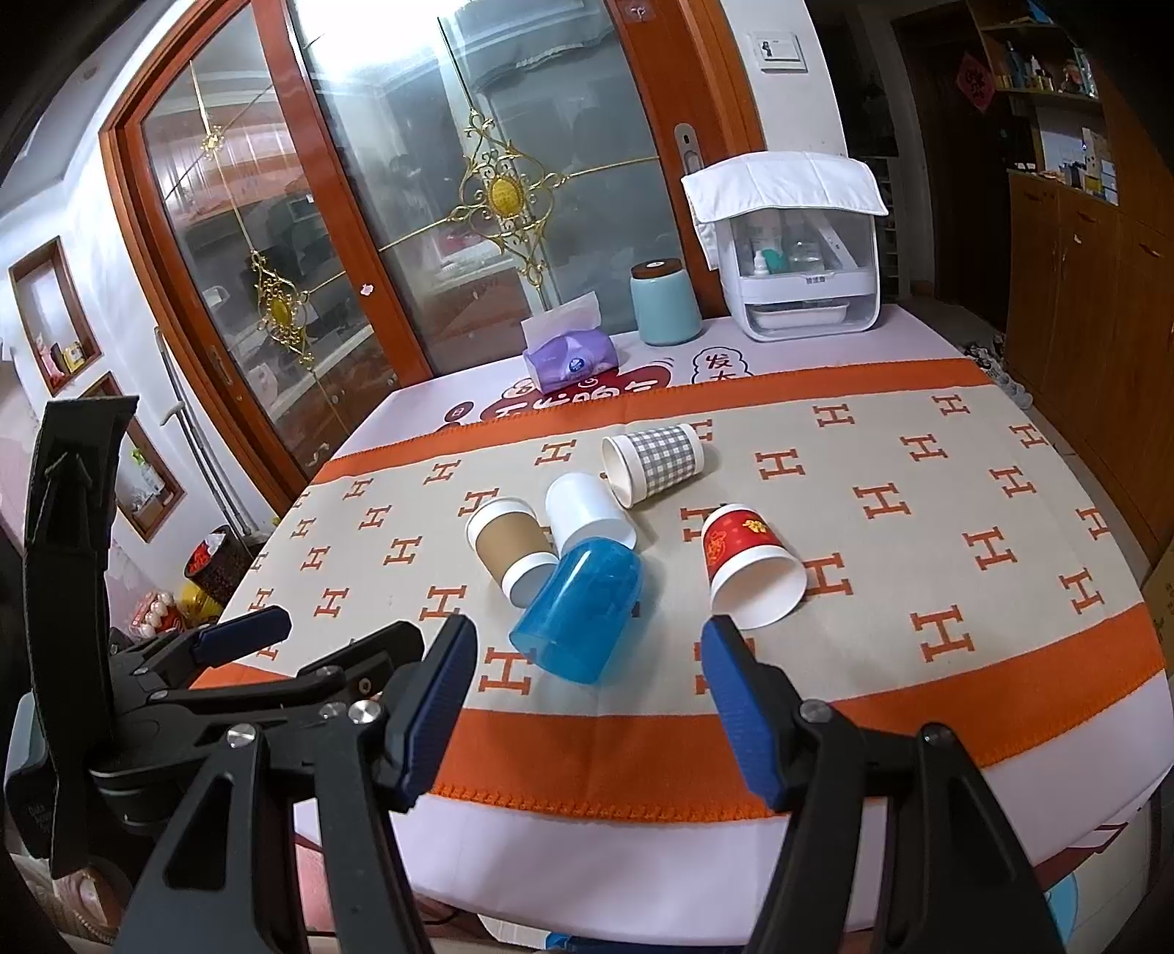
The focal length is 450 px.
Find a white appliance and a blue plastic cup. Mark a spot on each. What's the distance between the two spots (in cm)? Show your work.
White appliance: pixel (784, 227), depth ~ 53.5 cm
Blue plastic cup: pixel (572, 624), depth ~ 30.5 cm
Difference across the image ~ 58.7 cm
Depth difference = 53.5 - 30.5 = 23.0 cm
Straight-line distance = sqrt(difference across the image**2 + depth difference**2) = sqrt(58.7**2 + 23.0**2) = 63.0 cm
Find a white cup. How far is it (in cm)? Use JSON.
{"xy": [580, 505], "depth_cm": 38.9}
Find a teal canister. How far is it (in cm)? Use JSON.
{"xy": [662, 289], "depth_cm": 66.1}
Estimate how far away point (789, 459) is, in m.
0.439
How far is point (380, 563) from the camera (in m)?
0.500
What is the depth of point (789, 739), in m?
0.073
